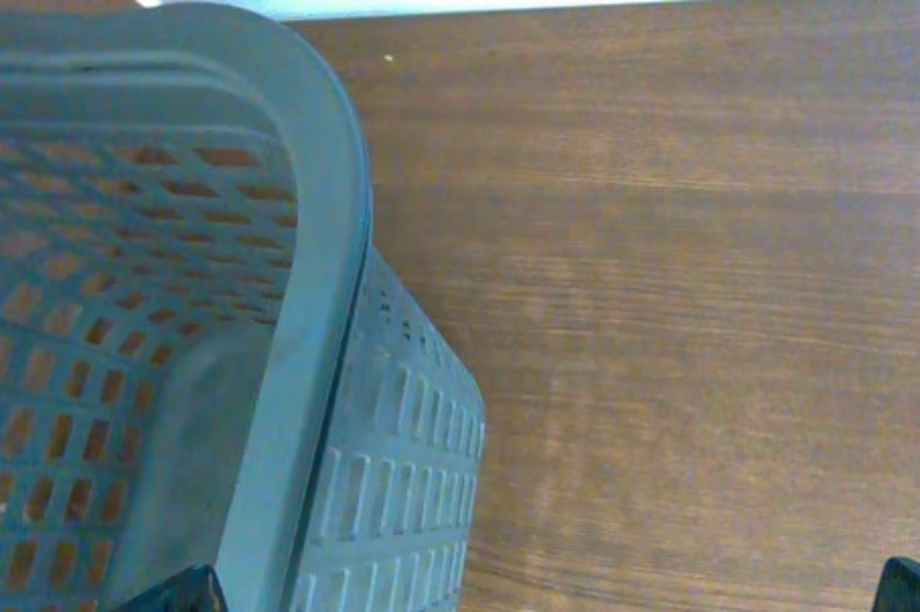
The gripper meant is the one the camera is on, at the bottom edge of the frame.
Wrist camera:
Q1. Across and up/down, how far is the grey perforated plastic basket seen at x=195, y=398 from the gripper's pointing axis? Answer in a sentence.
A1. Move the gripper 0.249 m to the left and 0.147 m down.

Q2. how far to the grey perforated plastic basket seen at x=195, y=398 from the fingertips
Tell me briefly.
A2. My estimate: 0.435 m.

